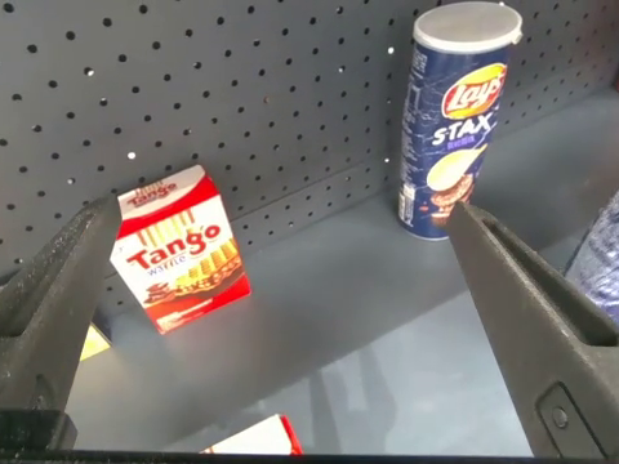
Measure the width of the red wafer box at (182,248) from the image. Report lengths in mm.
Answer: 100 mm
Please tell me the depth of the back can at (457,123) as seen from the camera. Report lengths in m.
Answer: 0.347 m
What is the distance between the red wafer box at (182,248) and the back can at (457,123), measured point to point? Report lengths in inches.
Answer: 9.8 in
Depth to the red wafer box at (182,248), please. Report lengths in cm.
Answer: 35.6 cm
